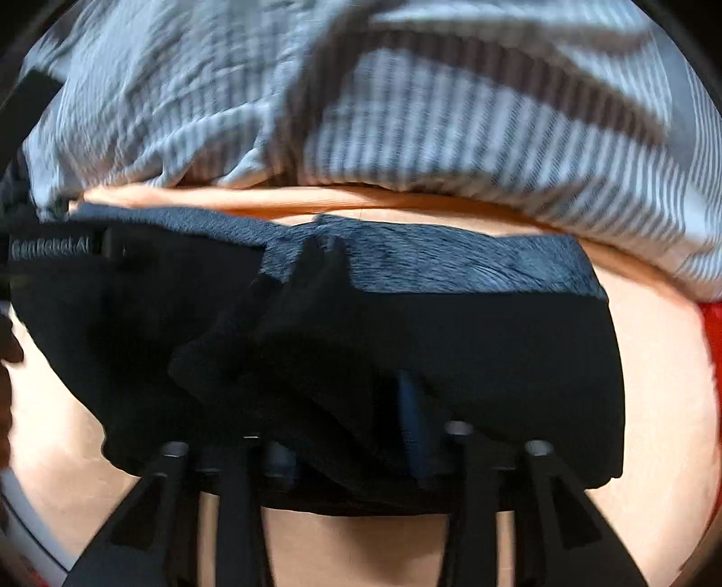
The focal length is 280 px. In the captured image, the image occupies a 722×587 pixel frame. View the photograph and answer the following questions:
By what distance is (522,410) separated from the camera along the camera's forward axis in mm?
125

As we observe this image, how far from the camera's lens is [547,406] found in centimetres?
12.5

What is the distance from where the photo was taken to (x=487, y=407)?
128 millimetres

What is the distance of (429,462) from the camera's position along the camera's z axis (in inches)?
2.60

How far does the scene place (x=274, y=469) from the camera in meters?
0.067

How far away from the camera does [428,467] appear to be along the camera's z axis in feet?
0.212

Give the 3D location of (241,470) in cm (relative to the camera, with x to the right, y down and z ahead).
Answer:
(-3.0, 4.4, 6.0)

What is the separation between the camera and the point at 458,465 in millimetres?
65

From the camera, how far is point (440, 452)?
70mm

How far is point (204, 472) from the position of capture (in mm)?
58
